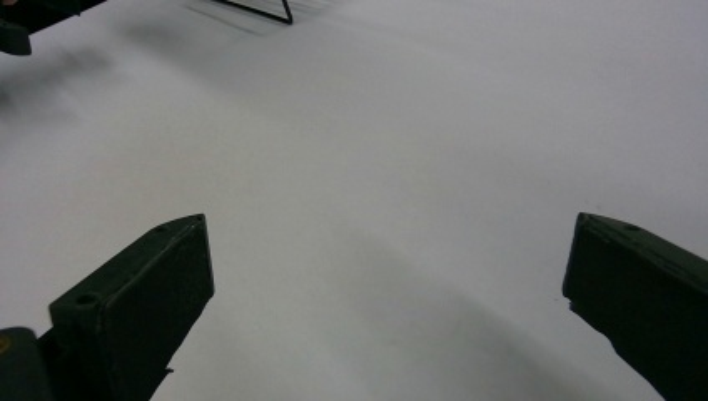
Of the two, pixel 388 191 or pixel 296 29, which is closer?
pixel 388 191

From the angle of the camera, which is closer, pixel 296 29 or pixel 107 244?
pixel 107 244

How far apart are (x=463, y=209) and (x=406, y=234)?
0.095 feet

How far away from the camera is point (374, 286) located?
0.152 meters

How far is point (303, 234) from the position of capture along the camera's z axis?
176 millimetres

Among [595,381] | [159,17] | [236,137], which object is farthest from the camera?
[159,17]

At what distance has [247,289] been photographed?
163 mm

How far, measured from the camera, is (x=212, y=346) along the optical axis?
0.149 meters

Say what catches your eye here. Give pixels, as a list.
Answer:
- rack (281, 14)

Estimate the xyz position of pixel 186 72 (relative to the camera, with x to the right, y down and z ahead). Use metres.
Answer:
(-0.145, -0.110, 0.313)

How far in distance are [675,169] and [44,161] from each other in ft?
1.268

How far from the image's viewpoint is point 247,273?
169mm

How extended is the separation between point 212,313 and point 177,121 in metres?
0.166

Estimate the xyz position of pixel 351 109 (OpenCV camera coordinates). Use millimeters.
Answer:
(-1, -58, 232)

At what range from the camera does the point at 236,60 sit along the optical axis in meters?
0.307

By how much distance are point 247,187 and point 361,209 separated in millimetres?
70

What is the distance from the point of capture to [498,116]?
7.93 inches

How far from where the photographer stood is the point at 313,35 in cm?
30.7
